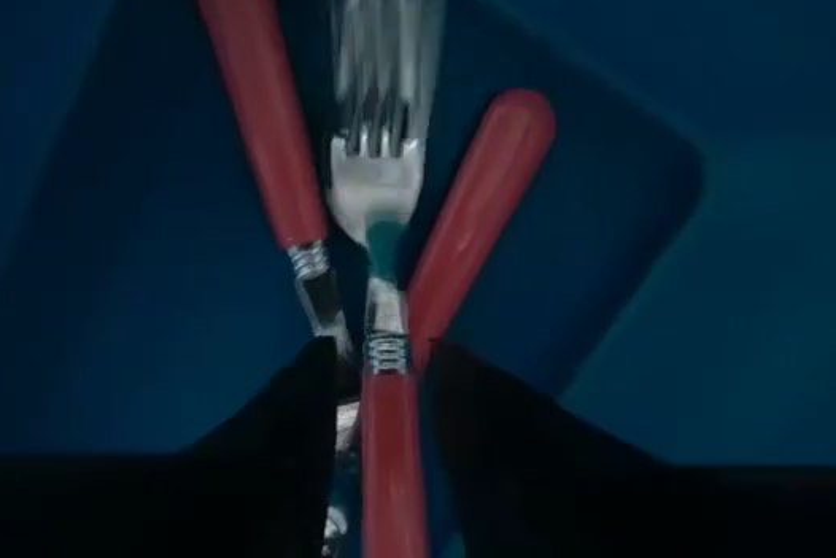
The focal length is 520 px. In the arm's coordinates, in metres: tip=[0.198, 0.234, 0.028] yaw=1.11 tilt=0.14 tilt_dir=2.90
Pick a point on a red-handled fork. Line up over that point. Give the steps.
Red-handled fork: pixel (379, 272)
Where the gripper would land: (392, 331)
Gap right in the picture: about -0.003 m
Gap up in the picture: about 0.014 m
Picture right, in the arm's axes = (cos(yaw), sin(yaw)) = (cos(1.11), sin(1.11)) = (0.445, 0.896)
Picture up, in the arm's axes = (-sin(yaw), cos(yaw)) = (-0.896, 0.445)
Move = gap right * picture right + gap up * picture up = -0.003 * (0.445, 0.896) + 0.014 * (-0.896, 0.445) = (-0.014, 0.004) m
New position = tip + move = (0.198, 0.234) + (-0.014, 0.004) = (0.184, 0.238) m
Length of the move = sqrt((-0.014)^2 + 0.004^2) = 0.015 m
Lined up before moving (within 0.02 m)? 0.015 < 0.02, so yes
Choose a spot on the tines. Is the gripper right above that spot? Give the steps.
Tines: pixel (371, 162)
Where the gripper would land: (392, 331)
Gap right in the picture: about -0.005 m
Gap up in the picture: about 0.042 m
Picture right, in the arm's axes = (cos(yaw), sin(yaw)) = (cos(1.11), sin(1.11)) = (0.445, 0.896)
Picture up, in the arm's axes = (-sin(yaw), cos(yaw)) = (-0.896, 0.445)
Move = gap right * picture right + gap up * picture up = -0.005 * (0.445, 0.896) + 0.042 * (-0.896, 0.445) = (-0.040, 0.014) m
New position = tip + move = (0.198, 0.234) + (-0.040, 0.014) = (0.158, 0.248) m
Length of the move = sqrt((-0.040)^2 + 0.014^2) = 0.042 m
Lined up (within 0.02 m)? 0.042 >= 0.02, so no
